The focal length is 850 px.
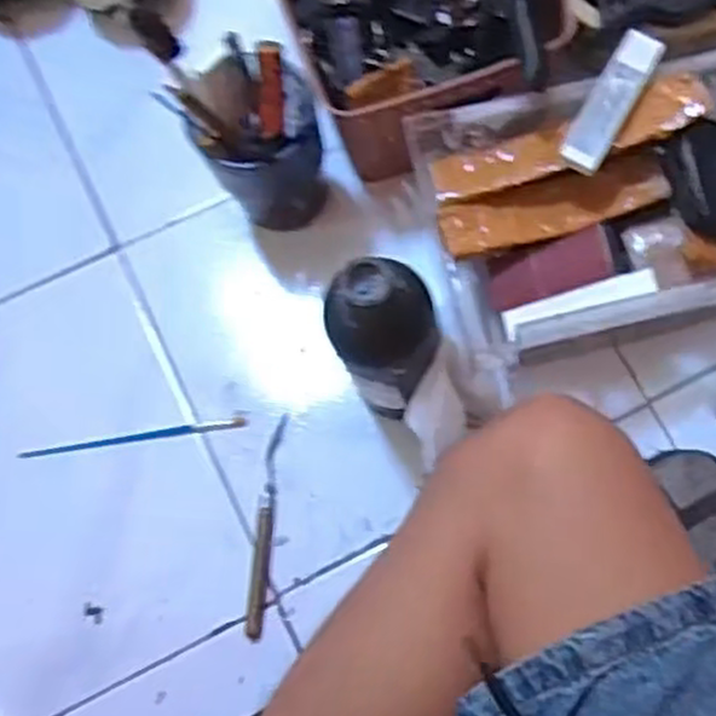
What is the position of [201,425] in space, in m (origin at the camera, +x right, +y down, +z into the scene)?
(-0.110, 0.051, 0.643)

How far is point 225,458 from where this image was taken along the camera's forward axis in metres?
0.64

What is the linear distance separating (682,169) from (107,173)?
446 millimetres

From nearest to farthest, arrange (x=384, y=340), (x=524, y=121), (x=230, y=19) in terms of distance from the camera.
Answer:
(x=384, y=340)
(x=524, y=121)
(x=230, y=19)

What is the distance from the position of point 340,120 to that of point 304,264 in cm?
11.0

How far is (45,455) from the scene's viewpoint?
2.137ft

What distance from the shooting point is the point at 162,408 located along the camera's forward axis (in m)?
0.65

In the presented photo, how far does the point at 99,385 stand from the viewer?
664 mm

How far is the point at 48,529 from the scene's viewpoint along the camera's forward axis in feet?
2.09

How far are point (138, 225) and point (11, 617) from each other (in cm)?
30.5

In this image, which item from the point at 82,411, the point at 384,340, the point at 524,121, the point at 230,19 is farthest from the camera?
the point at 230,19

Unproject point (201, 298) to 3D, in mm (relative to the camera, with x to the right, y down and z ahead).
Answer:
(-113, -42, 672)

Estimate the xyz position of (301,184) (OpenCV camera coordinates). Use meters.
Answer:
(-0.037, -0.124, 0.646)

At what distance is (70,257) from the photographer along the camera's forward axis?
2.337 feet

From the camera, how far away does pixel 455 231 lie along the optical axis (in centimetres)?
58.8

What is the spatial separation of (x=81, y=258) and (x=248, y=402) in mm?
184

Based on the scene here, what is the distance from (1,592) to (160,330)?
21.3 cm

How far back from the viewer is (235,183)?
0.62 metres

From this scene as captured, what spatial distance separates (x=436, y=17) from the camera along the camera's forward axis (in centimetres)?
71.4

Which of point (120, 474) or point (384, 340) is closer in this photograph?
point (384, 340)

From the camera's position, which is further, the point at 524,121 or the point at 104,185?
the point at 104,185

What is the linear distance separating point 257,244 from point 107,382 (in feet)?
0.50

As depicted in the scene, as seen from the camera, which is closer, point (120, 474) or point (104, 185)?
point (120, 474)
